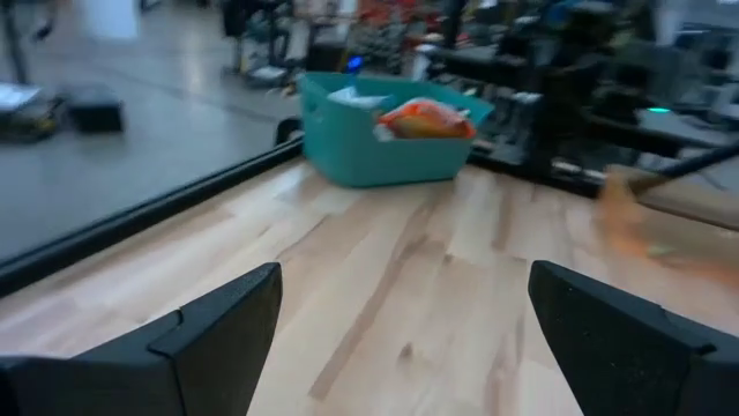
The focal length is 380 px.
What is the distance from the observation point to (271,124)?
135.22 inches

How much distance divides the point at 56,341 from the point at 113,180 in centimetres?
229.5

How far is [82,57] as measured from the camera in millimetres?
4184

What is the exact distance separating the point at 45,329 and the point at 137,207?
0.143 meters

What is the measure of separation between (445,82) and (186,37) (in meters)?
5.468

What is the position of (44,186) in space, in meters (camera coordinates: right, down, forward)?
(-1.733, -0.132, 1.955)

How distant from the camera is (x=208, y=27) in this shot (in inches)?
222.49

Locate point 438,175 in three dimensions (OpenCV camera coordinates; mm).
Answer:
(101, -57, 581)

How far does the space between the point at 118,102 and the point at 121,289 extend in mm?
3023

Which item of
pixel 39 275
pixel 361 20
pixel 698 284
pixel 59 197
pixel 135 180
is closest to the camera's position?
pixel 39 275

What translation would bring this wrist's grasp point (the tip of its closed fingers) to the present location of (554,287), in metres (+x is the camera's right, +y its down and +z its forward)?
(0.036, 0.000, -0.016)

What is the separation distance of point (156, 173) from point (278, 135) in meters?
2.029

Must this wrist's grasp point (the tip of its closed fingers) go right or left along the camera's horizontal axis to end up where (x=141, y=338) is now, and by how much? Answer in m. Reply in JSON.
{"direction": "left", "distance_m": 0.050}

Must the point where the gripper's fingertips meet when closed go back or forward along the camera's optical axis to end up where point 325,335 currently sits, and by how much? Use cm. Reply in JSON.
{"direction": "forward", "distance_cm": 17.7}

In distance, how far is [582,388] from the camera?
8.5 cm

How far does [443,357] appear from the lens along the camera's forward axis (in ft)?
0.942

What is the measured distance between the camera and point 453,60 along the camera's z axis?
3.709 feet

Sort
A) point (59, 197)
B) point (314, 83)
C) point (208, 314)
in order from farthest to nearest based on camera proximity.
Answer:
point (59, 197), point (314, 83), point (208, 314)

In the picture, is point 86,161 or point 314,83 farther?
point 86,161

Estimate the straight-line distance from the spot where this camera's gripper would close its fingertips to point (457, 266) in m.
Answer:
0.303

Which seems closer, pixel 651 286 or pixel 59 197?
pixel 651 286

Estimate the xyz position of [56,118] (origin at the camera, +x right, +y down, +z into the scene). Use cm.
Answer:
(-221.2, -65.1, 258.7)

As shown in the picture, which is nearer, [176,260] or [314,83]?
[176,260]

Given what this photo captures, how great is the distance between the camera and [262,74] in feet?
14.367

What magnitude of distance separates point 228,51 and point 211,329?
19.618 ft

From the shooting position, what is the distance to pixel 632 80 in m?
0.449

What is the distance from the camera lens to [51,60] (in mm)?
3455
